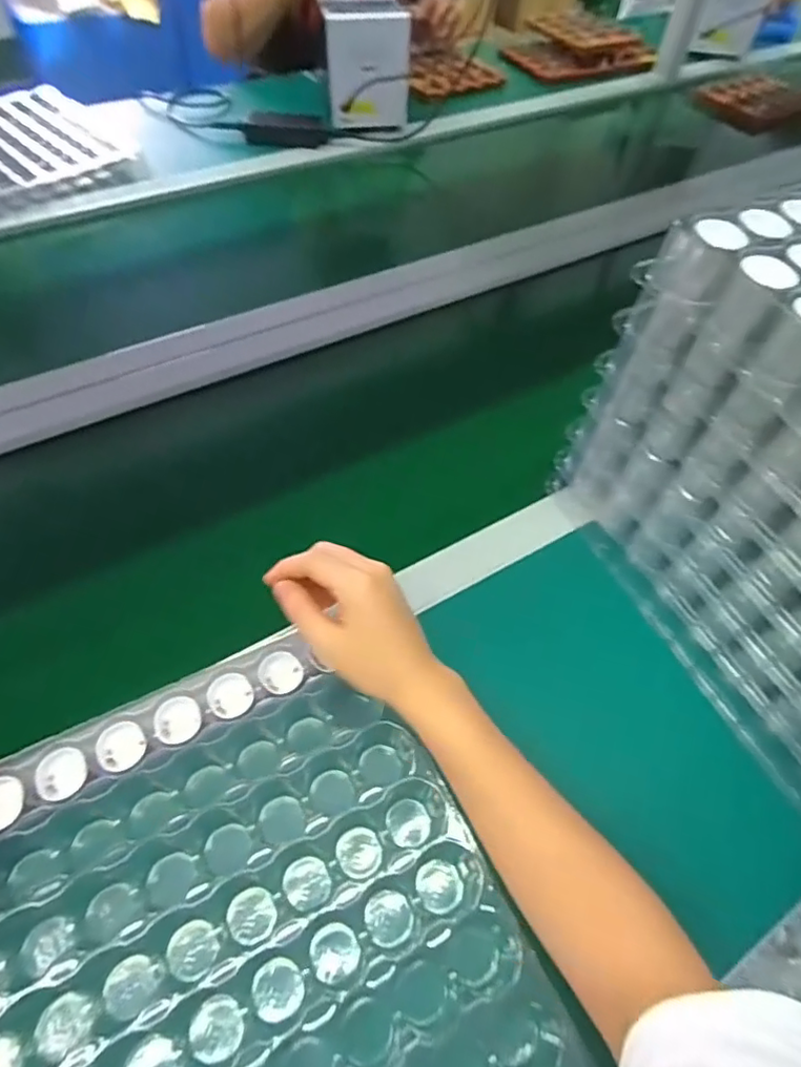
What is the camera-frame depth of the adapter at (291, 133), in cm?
97.5
